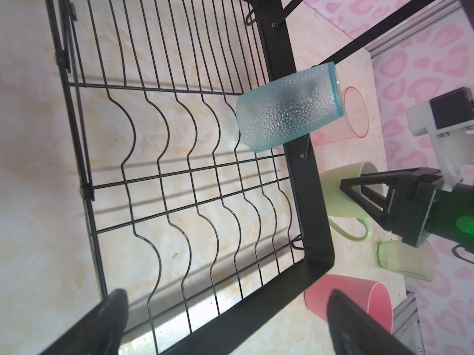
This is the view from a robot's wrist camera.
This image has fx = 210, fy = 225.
- As pictured, are the gripper fingers to the right or the left of the pink cup near (367, 292)? Answer in JSON.
- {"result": "left"}
- Toward the green mug near (340, 206) in the image: is the pink cup near (367, 292) moved up or down? Answer in JSON.
- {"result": "up"}
- Is the green mug near (340, 206) to the left or right of the gripper in the image? Answer in JSON.
- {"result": "right"}
- Would the gripper fingertips undershoot the pink cup near (367, 292) given a forward move of 10in? Answer in JSON.
- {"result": false}
